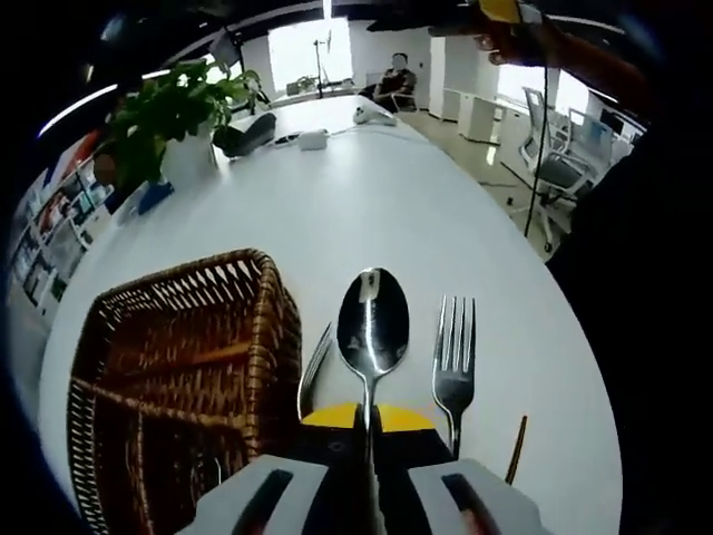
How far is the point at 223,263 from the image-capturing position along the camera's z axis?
128 mm

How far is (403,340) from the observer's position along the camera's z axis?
5.11 inches

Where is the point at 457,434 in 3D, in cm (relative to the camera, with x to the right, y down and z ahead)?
(4.8, 7.9, 10.6)

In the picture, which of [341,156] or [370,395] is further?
[341,156]

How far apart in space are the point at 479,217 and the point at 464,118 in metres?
3.32

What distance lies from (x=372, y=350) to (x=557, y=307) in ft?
0.53

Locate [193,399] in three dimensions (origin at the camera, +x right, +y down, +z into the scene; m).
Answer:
(-0.119, 0.073, 0.112)

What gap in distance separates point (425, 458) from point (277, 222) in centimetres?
24.6

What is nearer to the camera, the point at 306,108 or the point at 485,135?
the point at 306,108

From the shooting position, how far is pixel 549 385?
0.12 metres

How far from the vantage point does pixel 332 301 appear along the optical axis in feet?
0.55

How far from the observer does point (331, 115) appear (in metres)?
0.63

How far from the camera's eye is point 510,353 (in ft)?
0.44

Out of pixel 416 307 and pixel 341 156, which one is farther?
pixel 341 156

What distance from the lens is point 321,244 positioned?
20.7 centimetres

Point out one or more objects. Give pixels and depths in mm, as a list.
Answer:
- fork (455, 359): 136 mm
- white table (446, 212): 232 mm
- thin brown stick (518, 446): 96 mm
- wicker basket (178, 379): 121 mm
- steel spoon (373, 318): 130 mm

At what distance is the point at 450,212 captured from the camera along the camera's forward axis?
233 mm

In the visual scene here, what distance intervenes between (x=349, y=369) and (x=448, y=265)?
114 mm
